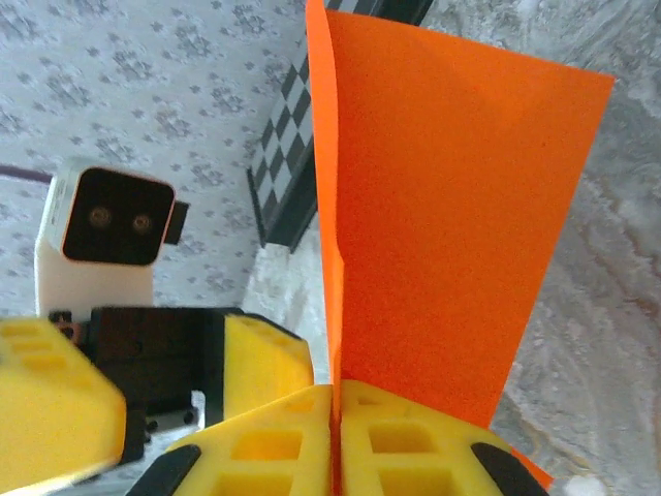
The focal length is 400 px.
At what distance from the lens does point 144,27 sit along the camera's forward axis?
50.4 centimetres

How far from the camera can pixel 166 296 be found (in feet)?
2.06

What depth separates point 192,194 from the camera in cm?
60.1

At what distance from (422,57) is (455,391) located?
97mm

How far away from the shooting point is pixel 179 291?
0.64m

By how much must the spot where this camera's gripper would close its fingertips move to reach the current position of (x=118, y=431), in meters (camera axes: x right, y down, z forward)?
(-0.054, 0.010, 0.005)

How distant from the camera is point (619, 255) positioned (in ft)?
0.63

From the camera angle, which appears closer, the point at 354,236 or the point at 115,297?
the point at 354,236

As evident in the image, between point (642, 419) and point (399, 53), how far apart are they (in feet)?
0.60

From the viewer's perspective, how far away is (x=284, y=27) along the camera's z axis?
56.7cm

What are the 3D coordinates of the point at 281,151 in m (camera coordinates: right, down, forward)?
(-0.063, -0.122, 0.508)

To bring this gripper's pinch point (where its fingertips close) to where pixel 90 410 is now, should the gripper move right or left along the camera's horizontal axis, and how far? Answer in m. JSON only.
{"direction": "left", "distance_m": 0.060}

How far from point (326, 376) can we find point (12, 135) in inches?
18.65

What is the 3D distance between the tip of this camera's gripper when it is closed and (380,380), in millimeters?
24

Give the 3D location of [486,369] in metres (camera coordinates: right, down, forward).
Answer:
(0.048, 0.037, 0.124)

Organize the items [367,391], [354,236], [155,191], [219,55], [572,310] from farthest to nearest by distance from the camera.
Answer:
[219,55], [572,310], [155,191], [354,236], [367,391]

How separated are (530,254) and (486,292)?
19 mm

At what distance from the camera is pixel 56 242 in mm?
164

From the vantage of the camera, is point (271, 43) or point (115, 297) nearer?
point (115, 297)

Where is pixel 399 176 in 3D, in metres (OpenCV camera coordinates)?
(0.018, -0.020, 0.111)

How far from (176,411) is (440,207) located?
169 millimetres

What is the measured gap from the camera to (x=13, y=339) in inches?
4.69

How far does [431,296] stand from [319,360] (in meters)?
0.32

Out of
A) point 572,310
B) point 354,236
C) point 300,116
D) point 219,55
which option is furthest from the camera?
point 219,55

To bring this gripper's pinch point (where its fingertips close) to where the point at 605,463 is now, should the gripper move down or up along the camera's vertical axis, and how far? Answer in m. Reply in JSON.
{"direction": "down", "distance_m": 0.062}

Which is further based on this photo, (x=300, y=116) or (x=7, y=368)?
(x=300, y=116)

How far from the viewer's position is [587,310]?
19.9 centimetres
